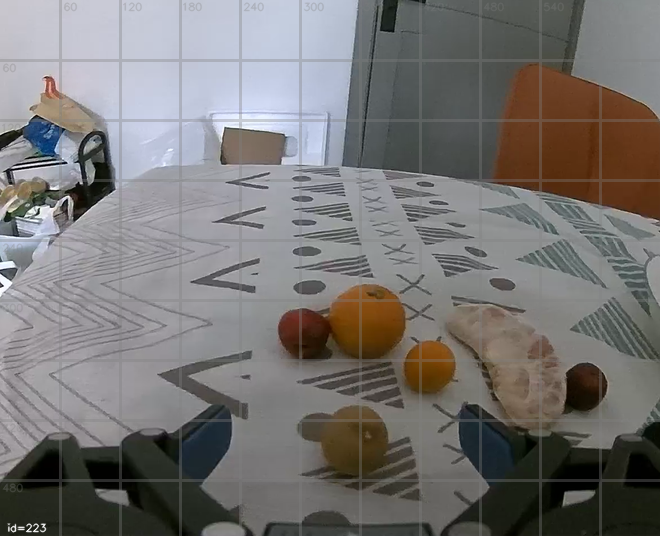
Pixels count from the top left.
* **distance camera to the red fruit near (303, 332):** 0.202 metres
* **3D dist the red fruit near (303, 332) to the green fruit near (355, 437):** 0.066 metres
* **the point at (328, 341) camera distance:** 0.221 metres
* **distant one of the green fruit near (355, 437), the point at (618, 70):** the point at (618, 70)
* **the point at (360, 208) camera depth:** 0.364 metres
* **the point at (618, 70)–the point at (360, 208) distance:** 1.419 metres
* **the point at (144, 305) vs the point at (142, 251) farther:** the point at (142, 251)
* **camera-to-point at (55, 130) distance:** 1.358 metres
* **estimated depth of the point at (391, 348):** 0.208 metres
